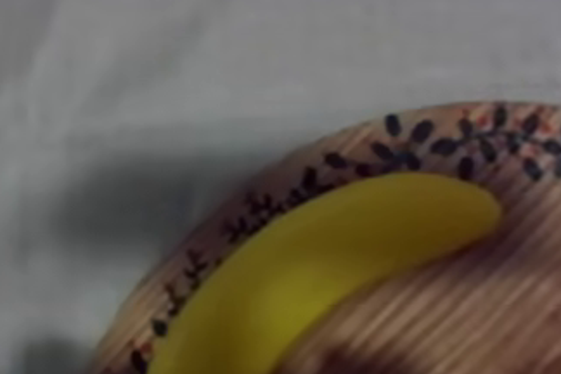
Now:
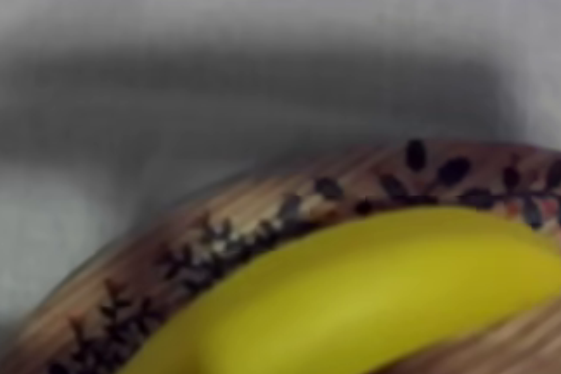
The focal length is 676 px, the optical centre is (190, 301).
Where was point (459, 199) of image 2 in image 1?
[430, 150]
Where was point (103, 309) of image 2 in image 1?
[187, 273]
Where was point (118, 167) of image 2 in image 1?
[184, 175]
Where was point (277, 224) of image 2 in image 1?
[303, 191]
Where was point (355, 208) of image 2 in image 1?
[356, 171]
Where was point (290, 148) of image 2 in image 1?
[305, 140]
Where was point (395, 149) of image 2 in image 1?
[378, 123]
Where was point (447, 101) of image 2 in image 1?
[413, 85]
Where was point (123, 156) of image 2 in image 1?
[187, 167]
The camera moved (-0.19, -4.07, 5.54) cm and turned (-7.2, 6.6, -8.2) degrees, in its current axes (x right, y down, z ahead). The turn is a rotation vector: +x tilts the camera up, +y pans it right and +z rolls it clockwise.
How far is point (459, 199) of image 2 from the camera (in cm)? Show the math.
Same point in image 1: (430, 150)
Lens distortion: too large to triangulate
Depth by eye ≈ 14.9 cm
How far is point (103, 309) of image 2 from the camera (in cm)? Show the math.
Same point in image 1: (187, 273)
Lens distortion: small
Corrected for the turn = (187, 273) rotated by (7.2, -6.6, 8.2) degrees = (119, 181)
Shift in y = 181 − 309 = -128 px
Pixels from centre = 181 − 301 = -120 px
Depth = (focal length × move down − pixels from centre × move ahead) ÷ shift = (676 × (-4.07) − (-120) × 5.54) ÷ (-128) = (-2751.32 − (-664.8)) ÷ (-128) = -2086.52 ÷ (-128) = 16.3 cm
